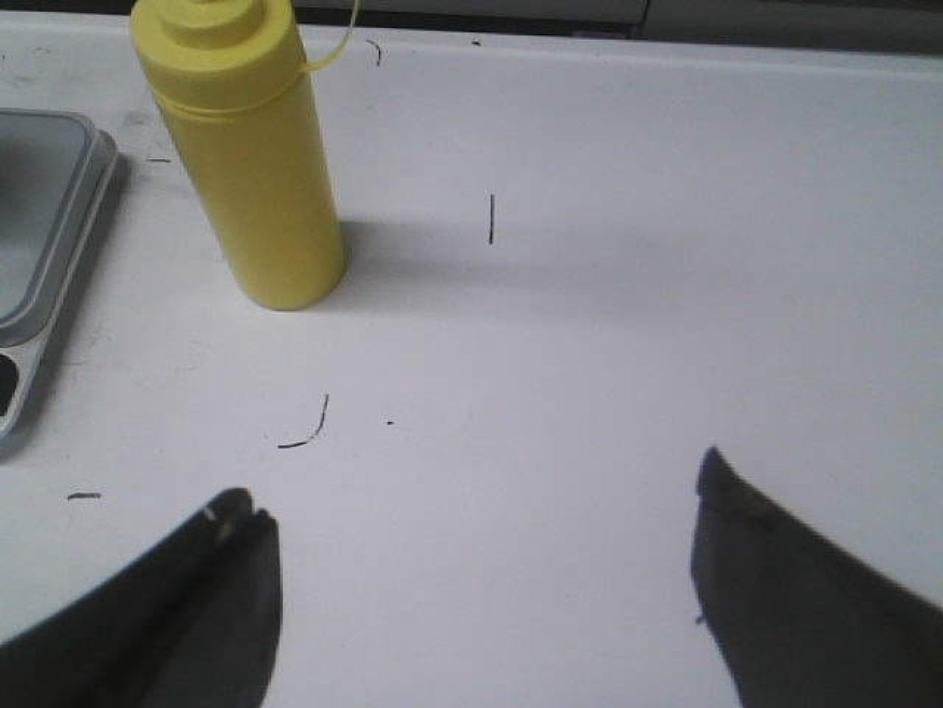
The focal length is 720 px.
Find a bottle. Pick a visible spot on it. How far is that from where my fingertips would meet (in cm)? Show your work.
Where the fingertips would meet: pixel (485, 536), depth ≈ 11.7 cm
Bottle: pixel (221, 59), depth ≈ 26.5 cm
Forward = object depth - fingertip depth = 26.5 - 11.7 = 14.8 cm
Right of the fingertips ≈ -9.2 cm
Down from the fingertips ≈ -13.2 cm
Straight-line distance = √(forward² + right² + down²) = √(14.8² + (-9.2)² + (-13.2)²) = 21.9 cm
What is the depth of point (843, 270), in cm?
43.2
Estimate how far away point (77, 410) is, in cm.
36.9
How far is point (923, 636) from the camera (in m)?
0.07
